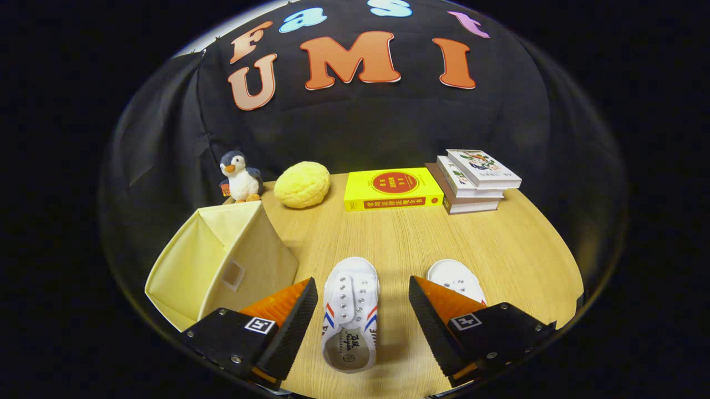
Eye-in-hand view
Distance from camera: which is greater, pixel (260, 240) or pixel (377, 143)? pixel (377, 143)
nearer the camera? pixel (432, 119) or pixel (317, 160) pixel (432, 119)
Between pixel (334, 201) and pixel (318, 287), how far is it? 30.0 centimetres
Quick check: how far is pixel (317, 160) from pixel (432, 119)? 51.9 centimetres
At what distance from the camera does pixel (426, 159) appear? 69.5 centimetres
